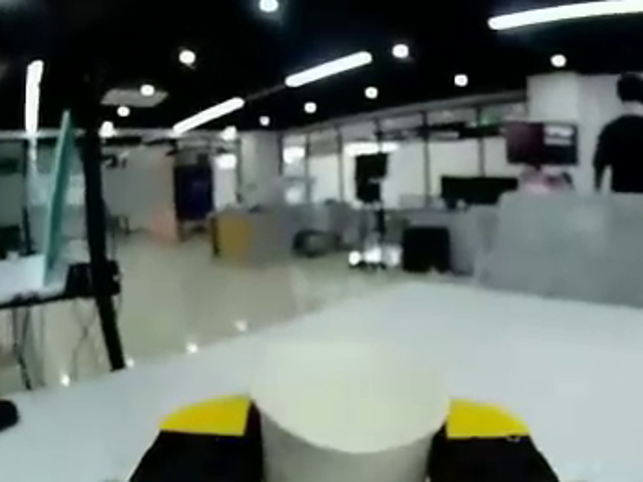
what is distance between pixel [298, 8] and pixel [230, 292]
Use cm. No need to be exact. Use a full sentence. A string stretched from pixel [298, 8] to pixel [230, 292] would measure 304cm.
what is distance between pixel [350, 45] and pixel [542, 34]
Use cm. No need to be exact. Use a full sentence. A string stretched from pixel [350, 45] to pixel [542, 34] would measure 234cm.
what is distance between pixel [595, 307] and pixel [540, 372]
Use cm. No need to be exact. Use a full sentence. A string stretched from pixel [595, 307] to pixel [540, 372] would measure 39cm.
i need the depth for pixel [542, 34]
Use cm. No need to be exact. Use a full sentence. From the lens, pixel [542, 34] is about 363cm away.
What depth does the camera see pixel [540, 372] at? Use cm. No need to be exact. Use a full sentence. Measured from the camera, pixel [540, 372] is 49cm away.
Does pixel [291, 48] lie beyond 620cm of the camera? No.
